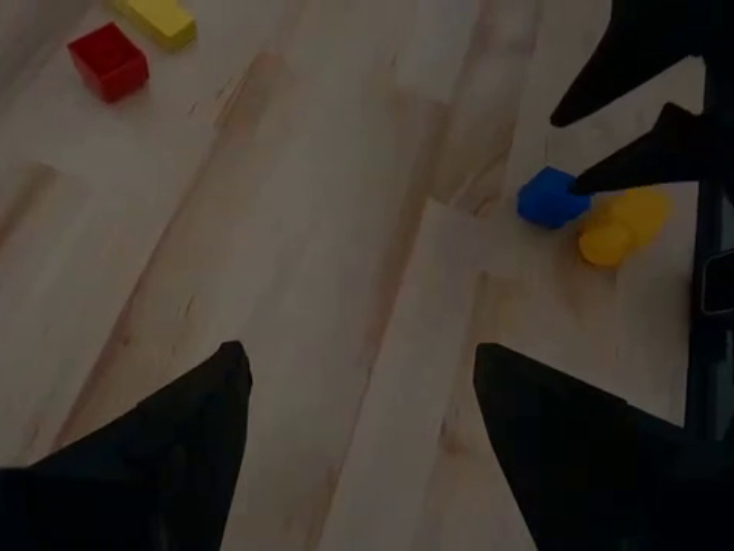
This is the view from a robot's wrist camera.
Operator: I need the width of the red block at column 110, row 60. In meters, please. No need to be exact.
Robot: 0.04
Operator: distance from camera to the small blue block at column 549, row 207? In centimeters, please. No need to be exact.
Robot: 31
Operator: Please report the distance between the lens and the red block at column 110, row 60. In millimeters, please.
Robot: 287
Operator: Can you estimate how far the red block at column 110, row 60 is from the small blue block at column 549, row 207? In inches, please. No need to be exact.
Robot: 11
